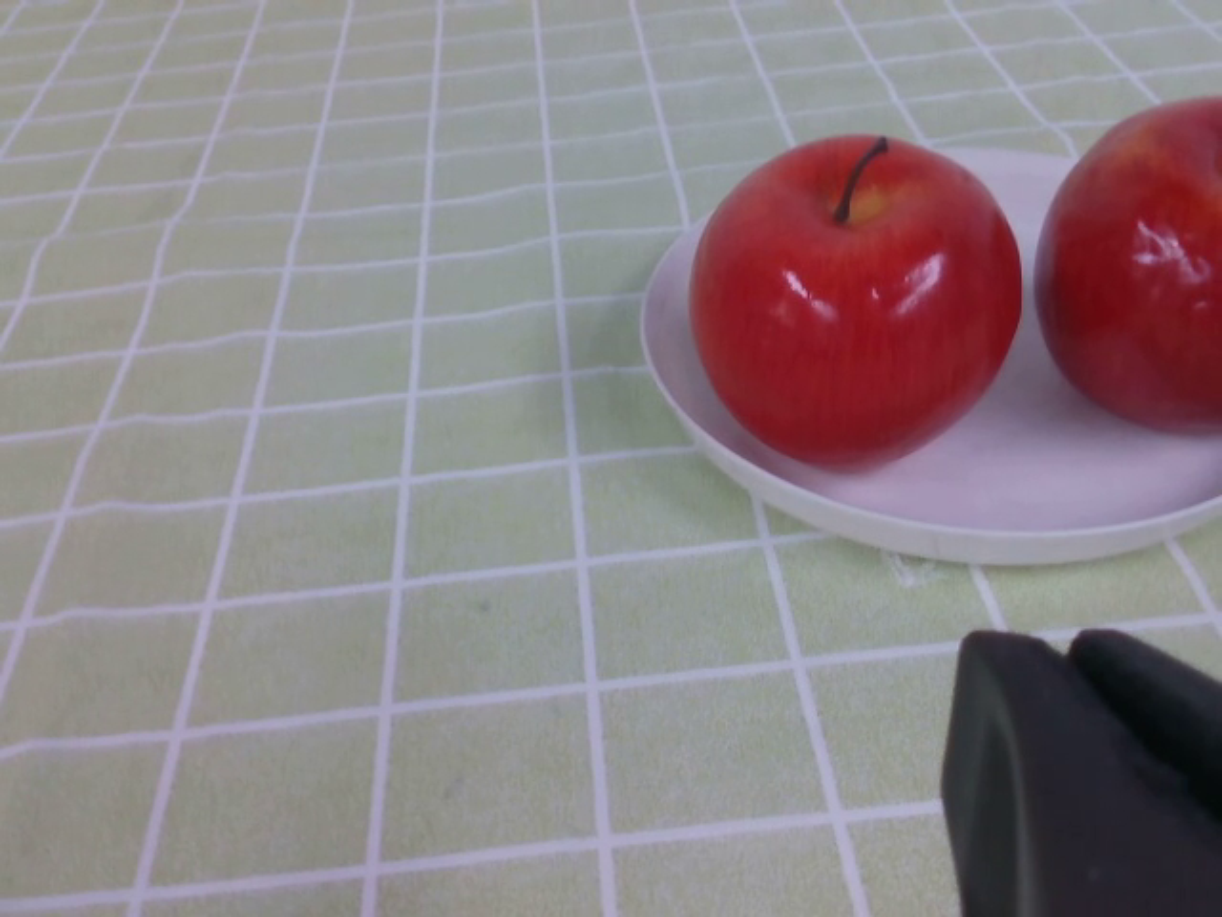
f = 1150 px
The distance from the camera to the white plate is 30.3 cm.
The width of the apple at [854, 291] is 8.2 cm.
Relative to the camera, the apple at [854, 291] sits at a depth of 26.2 cm.
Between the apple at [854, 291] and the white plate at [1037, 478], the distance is 8.1 cm.
